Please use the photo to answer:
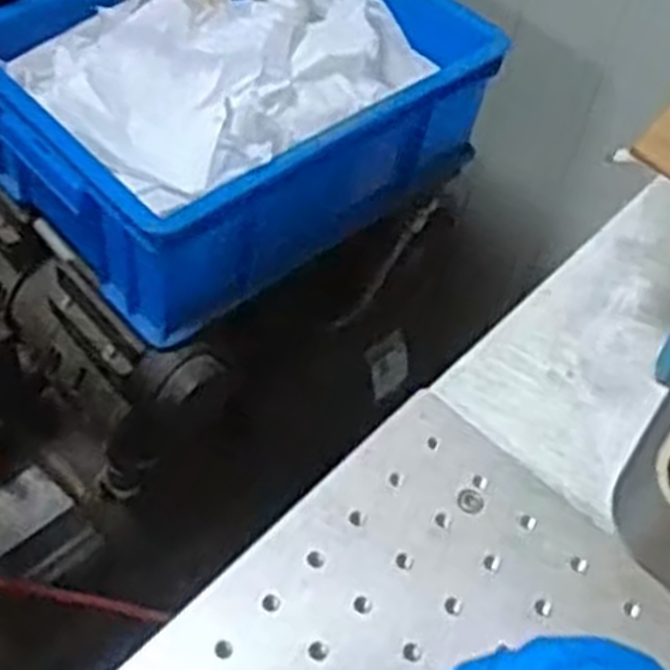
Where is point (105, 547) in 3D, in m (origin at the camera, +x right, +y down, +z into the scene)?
(-0.194, 0.176, 0.923)

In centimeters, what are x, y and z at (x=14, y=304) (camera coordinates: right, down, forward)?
(-26.0, -2.5, 85.9)

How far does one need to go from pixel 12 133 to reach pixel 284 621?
1.444 feet

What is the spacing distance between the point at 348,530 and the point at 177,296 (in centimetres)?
29.4

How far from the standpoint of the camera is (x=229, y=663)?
1.352 feet

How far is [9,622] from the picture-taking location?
90.5 centimetres

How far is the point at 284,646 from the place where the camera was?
41.7cm

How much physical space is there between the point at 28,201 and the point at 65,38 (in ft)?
0.413

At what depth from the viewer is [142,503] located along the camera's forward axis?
929 millimetres

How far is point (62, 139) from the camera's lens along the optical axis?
0.683 m

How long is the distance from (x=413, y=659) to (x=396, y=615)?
1.7 centimetres

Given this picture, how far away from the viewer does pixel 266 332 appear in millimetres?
940

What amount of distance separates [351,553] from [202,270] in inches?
11.75

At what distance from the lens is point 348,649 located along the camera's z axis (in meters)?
0.419

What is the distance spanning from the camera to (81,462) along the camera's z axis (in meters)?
0.934

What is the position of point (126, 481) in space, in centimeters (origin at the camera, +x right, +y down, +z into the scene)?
(-17.6, 12.0, 91.5)

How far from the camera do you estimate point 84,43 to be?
2.524ft

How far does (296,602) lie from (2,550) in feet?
1.740

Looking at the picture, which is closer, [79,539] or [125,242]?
[125,242]
